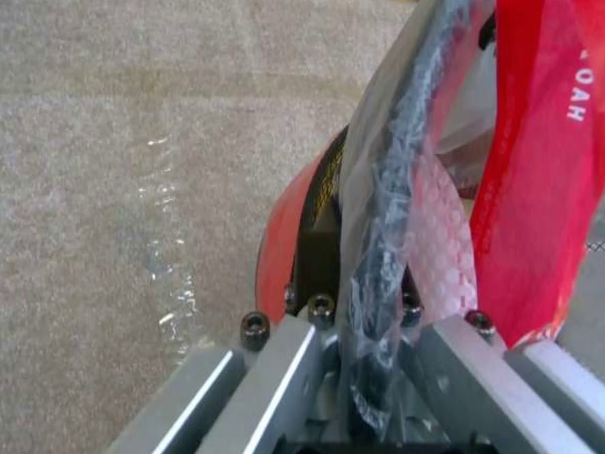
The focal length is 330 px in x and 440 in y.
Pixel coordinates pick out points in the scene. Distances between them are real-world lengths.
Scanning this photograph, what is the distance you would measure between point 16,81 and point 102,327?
25.5 cm

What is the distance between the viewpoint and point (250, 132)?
0.52 meters

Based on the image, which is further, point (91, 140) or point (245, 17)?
point (245, 17)

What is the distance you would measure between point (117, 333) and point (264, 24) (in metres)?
0.47

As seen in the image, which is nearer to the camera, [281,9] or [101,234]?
[101,234]

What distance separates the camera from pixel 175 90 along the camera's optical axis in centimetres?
49.6

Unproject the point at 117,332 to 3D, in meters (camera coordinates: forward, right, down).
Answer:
(0.354, -0.195, 0.083)

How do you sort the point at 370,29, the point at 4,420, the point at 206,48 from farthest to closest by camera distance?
the point at 370,29 → the point at 206,48 → the point at 4,420

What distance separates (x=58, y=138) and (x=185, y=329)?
0.23 metres

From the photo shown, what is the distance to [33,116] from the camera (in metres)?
0.40

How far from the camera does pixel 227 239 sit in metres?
0.44

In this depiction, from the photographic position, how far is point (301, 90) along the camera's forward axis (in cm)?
59.3

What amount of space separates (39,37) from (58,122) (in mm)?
98

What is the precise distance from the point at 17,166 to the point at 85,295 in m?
0.14

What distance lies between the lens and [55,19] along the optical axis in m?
0.45

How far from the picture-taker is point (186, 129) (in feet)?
1.57

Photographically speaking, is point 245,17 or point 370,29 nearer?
point 245,17

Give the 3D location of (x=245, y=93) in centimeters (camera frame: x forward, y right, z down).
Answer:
(54.4, -9.2, -16.3)

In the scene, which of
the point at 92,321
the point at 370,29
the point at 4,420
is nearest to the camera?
the point at 4,420

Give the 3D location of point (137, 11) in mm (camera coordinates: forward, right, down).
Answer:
(513, -253, -248)

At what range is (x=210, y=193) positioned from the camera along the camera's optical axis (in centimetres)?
45.4

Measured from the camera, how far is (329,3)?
0.74 metres
